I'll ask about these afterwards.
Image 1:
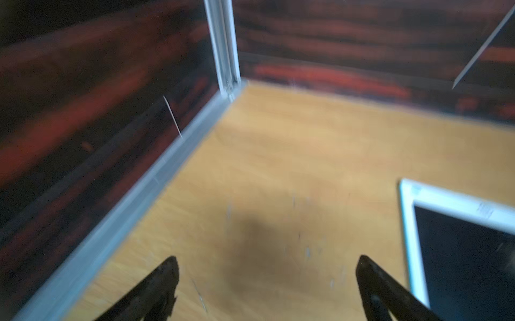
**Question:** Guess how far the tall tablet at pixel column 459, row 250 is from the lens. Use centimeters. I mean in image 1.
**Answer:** 18.8 cm

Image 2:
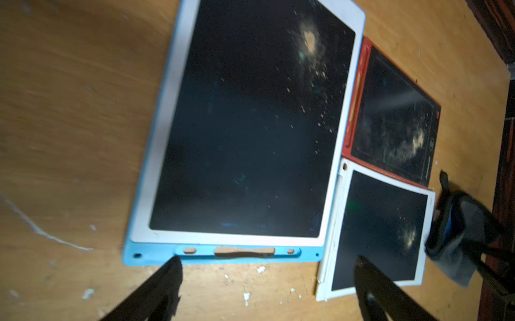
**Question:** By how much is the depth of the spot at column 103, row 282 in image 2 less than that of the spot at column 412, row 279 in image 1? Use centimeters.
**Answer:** 5.0 cm

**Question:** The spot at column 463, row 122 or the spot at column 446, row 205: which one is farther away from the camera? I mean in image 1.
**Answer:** the spot at column 463, row 122

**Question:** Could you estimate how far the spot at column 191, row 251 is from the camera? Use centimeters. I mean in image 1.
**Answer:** 19.6 cm

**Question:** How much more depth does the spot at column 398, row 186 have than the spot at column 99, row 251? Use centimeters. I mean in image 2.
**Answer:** 15.4 cm

